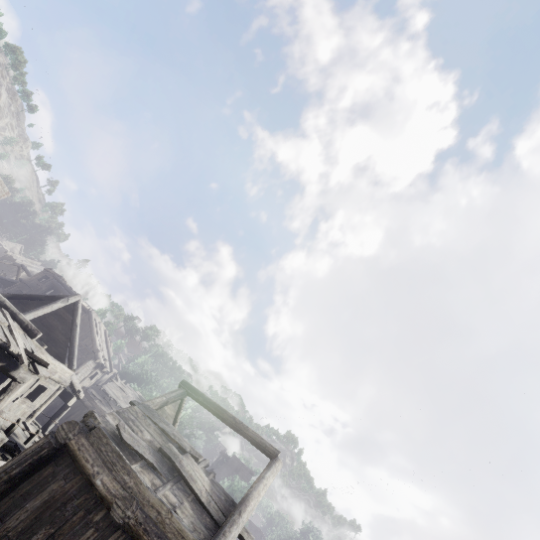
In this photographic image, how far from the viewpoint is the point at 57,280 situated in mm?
37227

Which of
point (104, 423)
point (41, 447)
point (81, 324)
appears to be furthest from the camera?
point (81, 324)

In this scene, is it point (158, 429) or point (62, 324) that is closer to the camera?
point (158, 429)

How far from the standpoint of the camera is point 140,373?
49.6 m

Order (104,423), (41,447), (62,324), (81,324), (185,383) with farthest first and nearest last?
(81,324) → (62,324) → (185,383) → (104,423) → (41,447)

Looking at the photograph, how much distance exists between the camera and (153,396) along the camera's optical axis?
40547 millimetres

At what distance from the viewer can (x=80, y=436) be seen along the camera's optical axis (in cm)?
838

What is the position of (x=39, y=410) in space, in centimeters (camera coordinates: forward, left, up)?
(1742, 1227, -753)

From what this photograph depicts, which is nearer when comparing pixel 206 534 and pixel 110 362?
pixel 206 534

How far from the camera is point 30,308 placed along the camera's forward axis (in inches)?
832

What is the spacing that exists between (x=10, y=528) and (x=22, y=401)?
1129 centimetres

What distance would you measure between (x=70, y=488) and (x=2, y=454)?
9.35 meters

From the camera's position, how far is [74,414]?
94.4ft

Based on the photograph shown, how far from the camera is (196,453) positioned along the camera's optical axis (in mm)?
9962

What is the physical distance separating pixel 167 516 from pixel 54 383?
1375 centimetres

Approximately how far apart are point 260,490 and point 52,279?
37560mm

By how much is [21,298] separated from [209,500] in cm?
1994

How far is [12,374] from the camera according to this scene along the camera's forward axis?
1280 cm

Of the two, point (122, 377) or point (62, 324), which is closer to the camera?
point (62, 324)

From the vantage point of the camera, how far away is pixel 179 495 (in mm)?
8202

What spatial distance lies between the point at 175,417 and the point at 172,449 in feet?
16.6

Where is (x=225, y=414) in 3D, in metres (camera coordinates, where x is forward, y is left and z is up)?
(12.91, 1.77, -5.89)

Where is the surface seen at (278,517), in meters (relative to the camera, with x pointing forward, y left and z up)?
(68.61, -1.94, -54.36)
